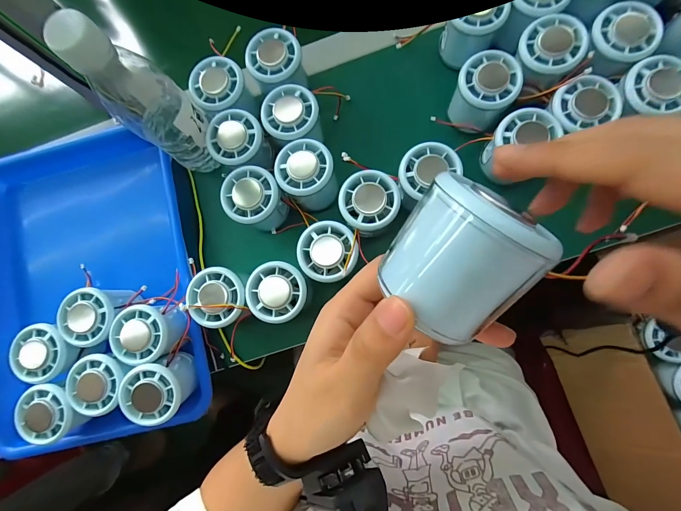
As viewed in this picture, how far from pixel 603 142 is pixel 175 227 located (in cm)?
35.4

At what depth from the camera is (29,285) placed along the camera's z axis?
1.231 feet

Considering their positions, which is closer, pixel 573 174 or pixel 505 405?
pixel 573 174

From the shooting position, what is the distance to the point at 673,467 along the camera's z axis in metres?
0.367

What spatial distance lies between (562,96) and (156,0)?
109.9cm

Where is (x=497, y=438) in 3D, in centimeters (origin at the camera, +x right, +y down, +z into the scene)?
(13.6, 15.8, 26.4)

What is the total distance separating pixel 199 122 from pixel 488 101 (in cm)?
28.0

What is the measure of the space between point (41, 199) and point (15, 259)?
0.082 metres

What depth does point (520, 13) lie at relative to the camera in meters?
0.294

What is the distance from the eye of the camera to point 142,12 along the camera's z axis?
0.870m

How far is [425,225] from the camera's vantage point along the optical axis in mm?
136

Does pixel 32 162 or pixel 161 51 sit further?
pixel 161 51

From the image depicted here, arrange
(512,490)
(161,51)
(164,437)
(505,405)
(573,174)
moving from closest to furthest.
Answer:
(573,174)
(512,490)
(505,405)
(161,51)
(164,437)

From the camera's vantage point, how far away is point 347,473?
0.186 metres

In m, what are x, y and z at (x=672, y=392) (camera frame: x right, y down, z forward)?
(0.401, 0.165, 0.369)

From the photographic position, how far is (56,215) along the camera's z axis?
16.11 inches

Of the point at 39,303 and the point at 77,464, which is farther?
the point at 77,464

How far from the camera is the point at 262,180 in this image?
0.983 ft

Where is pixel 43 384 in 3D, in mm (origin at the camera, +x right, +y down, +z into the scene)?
(-288, 125, 296)

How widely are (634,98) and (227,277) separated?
0.410m

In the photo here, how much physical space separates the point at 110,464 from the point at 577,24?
55.45 inches

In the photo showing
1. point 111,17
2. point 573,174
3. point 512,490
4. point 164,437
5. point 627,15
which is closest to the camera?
point 573,174

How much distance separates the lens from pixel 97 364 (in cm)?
29.9
